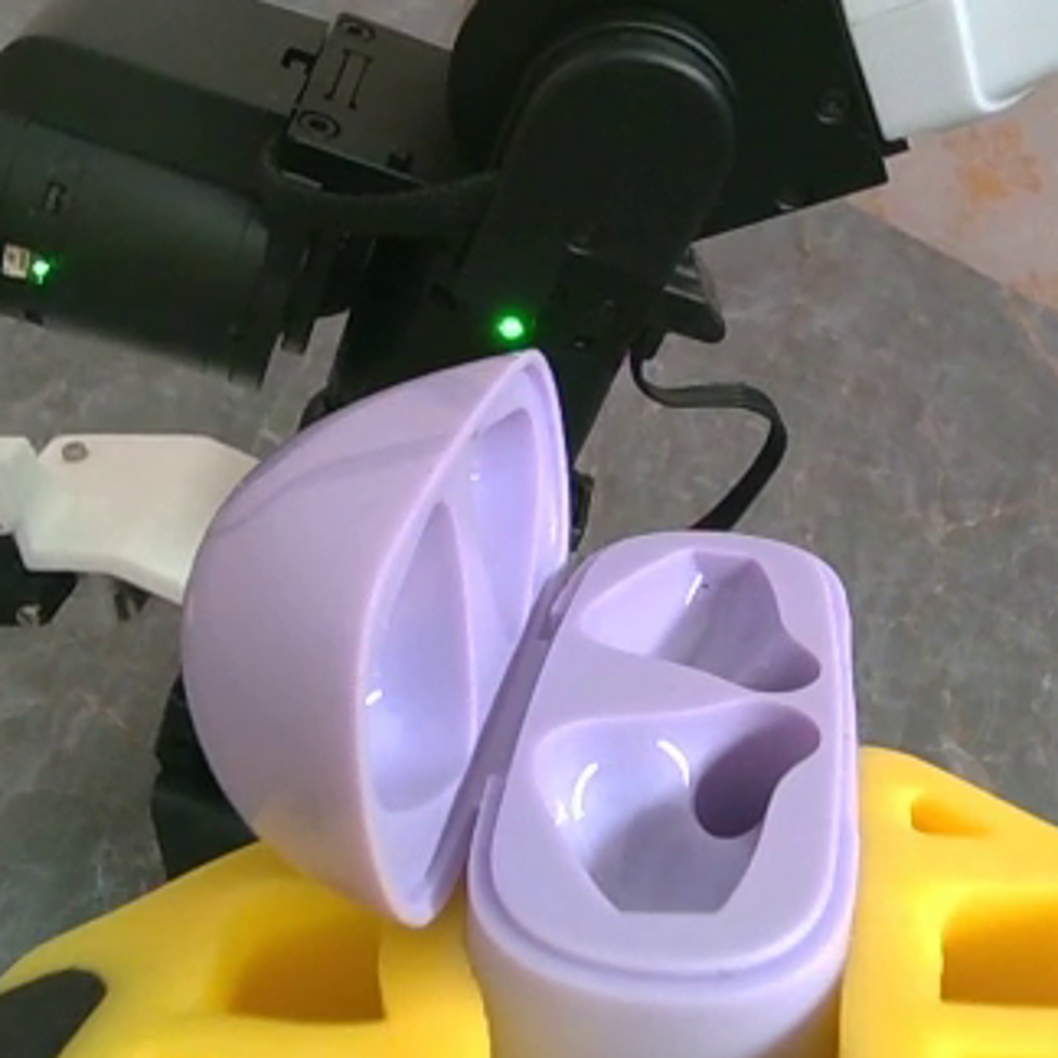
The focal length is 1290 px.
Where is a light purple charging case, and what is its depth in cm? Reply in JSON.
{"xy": [615, 733], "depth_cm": 7.5}
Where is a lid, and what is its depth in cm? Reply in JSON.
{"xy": [370, 576], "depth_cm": 6.8}
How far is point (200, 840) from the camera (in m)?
0.281
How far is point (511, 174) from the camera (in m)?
0.198
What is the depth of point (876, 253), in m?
0.691
